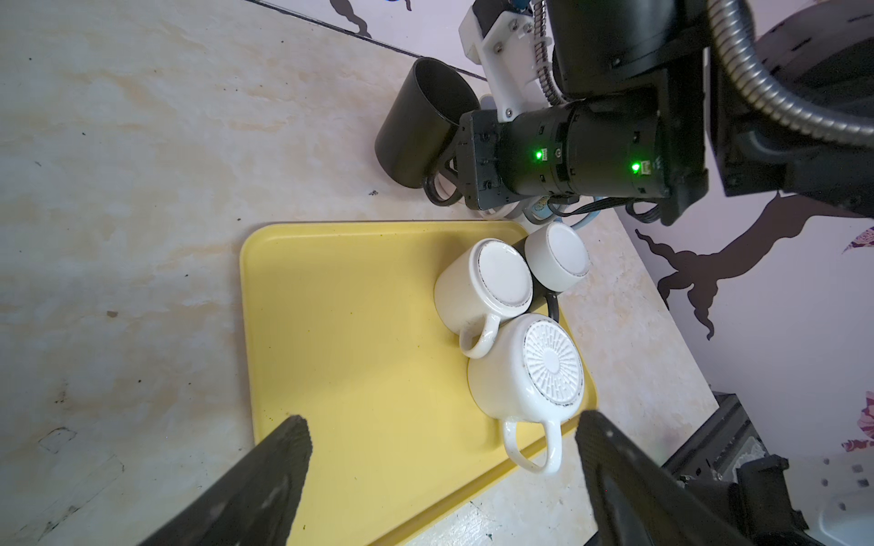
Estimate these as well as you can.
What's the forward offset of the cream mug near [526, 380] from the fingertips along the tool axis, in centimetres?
12.9 centimetres

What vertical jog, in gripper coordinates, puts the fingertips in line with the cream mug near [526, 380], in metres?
Down: 0.116 metres

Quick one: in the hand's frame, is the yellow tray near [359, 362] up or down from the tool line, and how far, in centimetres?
Down: 12.1 centimetres

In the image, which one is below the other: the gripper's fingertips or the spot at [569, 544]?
The spot at [569, 544]

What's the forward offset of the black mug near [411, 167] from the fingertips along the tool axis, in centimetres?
27.2 centimetres

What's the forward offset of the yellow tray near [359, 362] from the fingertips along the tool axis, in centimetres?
15.4 centimetres

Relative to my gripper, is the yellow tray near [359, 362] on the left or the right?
Left

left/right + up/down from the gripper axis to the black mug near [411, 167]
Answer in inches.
Left: 1.1 inches, up: 0.9 inches

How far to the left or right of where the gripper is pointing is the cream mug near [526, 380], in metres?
Right: 0.075 metres

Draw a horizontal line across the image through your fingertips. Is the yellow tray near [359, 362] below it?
No

